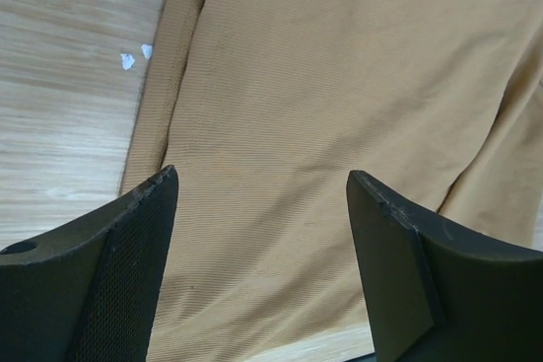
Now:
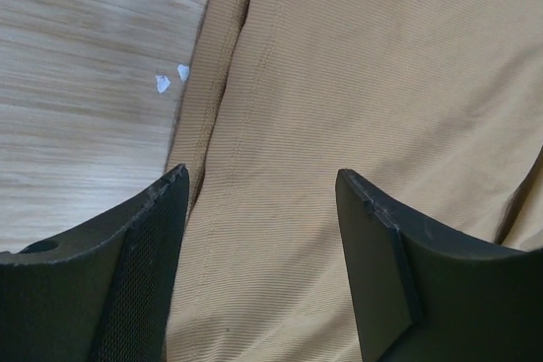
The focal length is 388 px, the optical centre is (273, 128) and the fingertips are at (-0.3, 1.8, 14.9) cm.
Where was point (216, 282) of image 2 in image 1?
[180, 244]
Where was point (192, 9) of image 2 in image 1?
out of view
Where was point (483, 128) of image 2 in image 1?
[435, 109]
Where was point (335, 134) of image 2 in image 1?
[291, 111]
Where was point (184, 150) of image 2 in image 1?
[149, 122]
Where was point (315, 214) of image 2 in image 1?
[274, 184]
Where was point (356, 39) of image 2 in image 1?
[310, 23]
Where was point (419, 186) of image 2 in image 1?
[373, 161]
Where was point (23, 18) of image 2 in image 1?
out of view
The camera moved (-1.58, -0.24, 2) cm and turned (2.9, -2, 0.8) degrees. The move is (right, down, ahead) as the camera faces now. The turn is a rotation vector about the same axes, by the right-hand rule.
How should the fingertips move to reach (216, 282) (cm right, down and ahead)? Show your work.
In image 1: (180, 244)
Lens distortion: small
Without the rotation = (180, 244) rotated by (-2.9, 2, -0.8) degrees = (195, 266)
Disparity in x = 195 − 216 = -21 px
Pixels from centre = 195 − 273 = -78 px
Depth = (focal length × move right − pixels from centre × move ahead) / disparity = (388 × (-1.58) − (-78) × 2) / (-21) = (-613.04 − (-156)) / (-21) = -457.04 / (-21) = 21.8 cm
Right of the camera = (x − centre x) × depth / focal length = (216 − 273) × 21.8 / 388 = -3.2 cm
Down from the camera = (y − centre y) × depth / focal length = (282 − 128) × 21.8 / 388 = 8.7 cm
From the fingertips = (right, down, depth) − fingertips = (-3.2, 8.7, 21.8) − (-0.3, 1.8, 14.9) = (-2.9, 6.9, 6.9) cm
Between the fingers? no
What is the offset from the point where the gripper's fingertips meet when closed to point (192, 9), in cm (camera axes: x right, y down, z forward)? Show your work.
In image 1: out of view, so can't triangulate
Depth by eye ≈ 16.3 cm
Right of the camera = (x − centre x) × depth / focal length = (192 − 273) × 16.3 / 388 = -3.4 cm
Down from the camera = (y − centre y) × depth / focal length = (9 − 128) × 16.3 / 388 = -5.0 cm
From the fingertips = (right, down, depth) − fingertips = (-3.4, -5.0, 16.3) − (-0.3, 1.8, 14.9) = (-3.1, -6.8, 1.4) cm
Between the fingers? no
